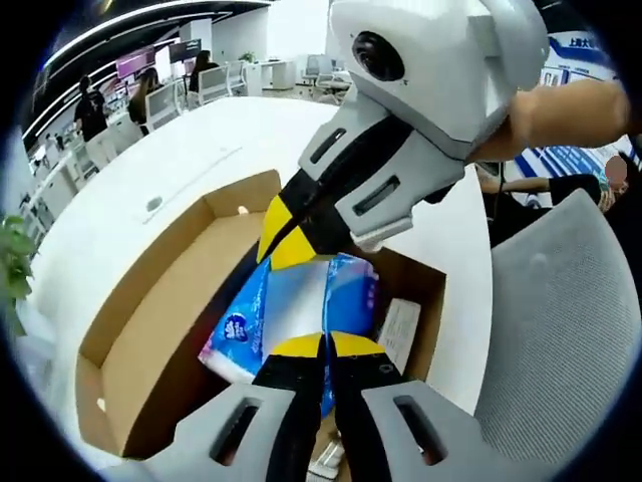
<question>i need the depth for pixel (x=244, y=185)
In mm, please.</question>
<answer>approx. 209 millimeters</answer>
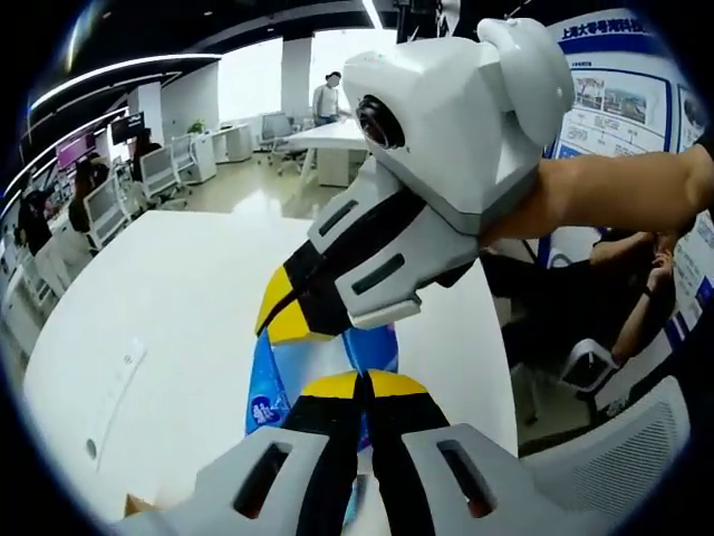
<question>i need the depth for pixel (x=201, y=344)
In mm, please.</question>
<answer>approx. 281 millimeters</answer>
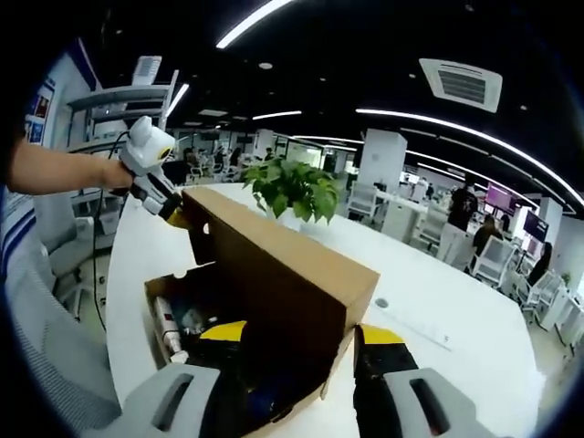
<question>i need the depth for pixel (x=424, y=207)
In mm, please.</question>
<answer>approx. 2862 millimeters</answer>
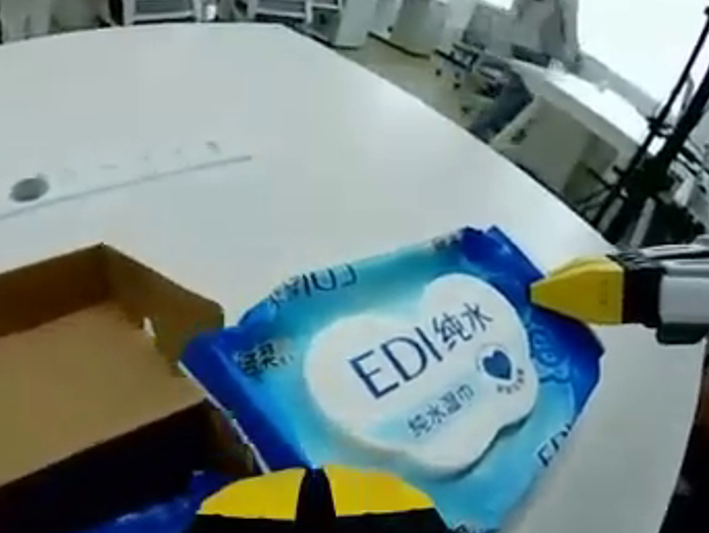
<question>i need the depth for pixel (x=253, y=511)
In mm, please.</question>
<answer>approx. 84 millimeters</answer>
